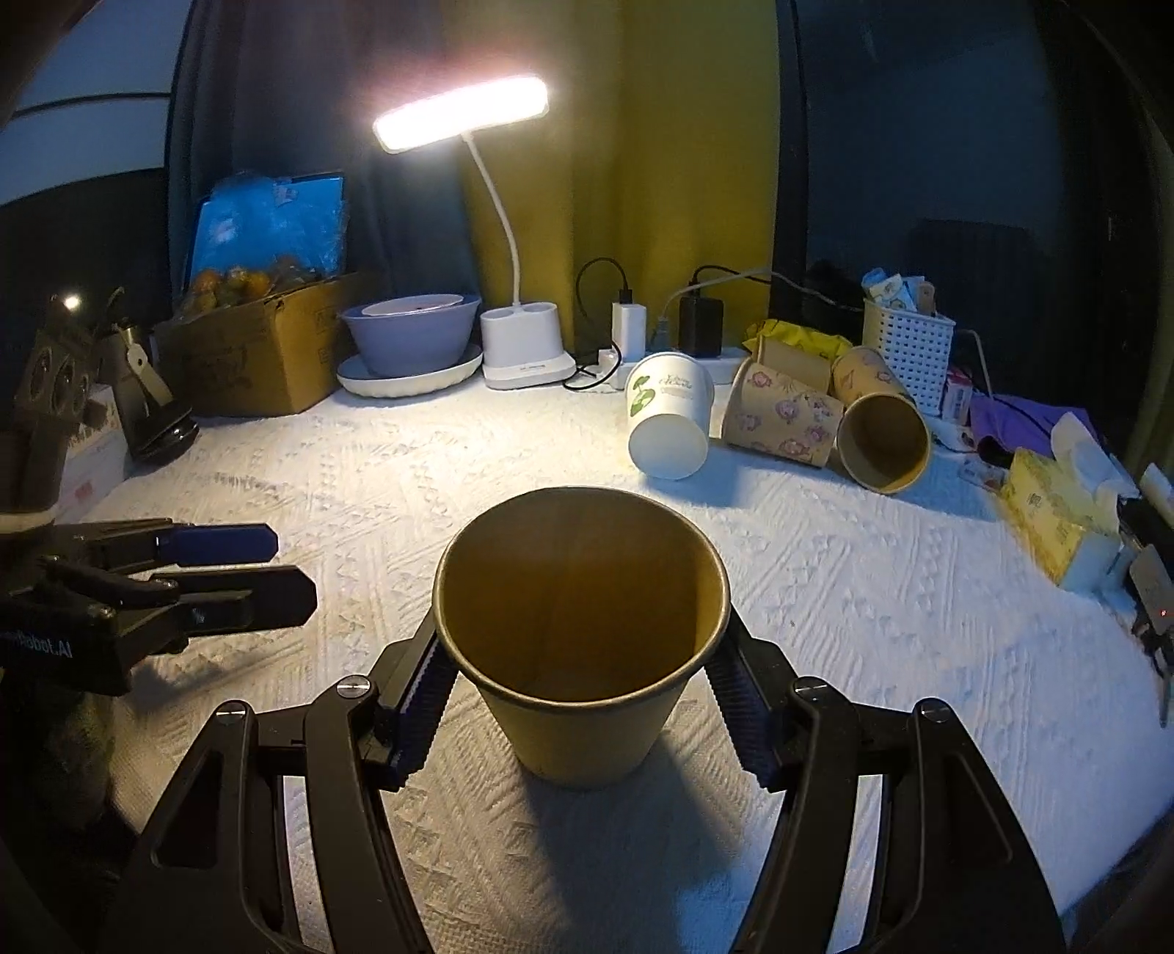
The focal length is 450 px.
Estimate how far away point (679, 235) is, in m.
0.447
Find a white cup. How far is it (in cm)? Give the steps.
Pixel: (670, 389)
Edges: (625, 413), (710, 417)
Apparent size = √((710 - 625)² + (417 - 413)²) = 85 px
Physical size ≈ 5.6 cm
Depth = focal length · physical size / apparent size = 450 · 5.6 / 85 = 29.6 cm
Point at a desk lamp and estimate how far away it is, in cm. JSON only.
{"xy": [519, 336], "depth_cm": 49.0}
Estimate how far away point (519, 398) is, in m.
0.445
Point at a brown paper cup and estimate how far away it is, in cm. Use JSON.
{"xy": [580, 604], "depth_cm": 14.4}
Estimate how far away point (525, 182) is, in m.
0.417
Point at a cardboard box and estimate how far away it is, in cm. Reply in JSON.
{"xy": [258, 359], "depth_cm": 37.4}
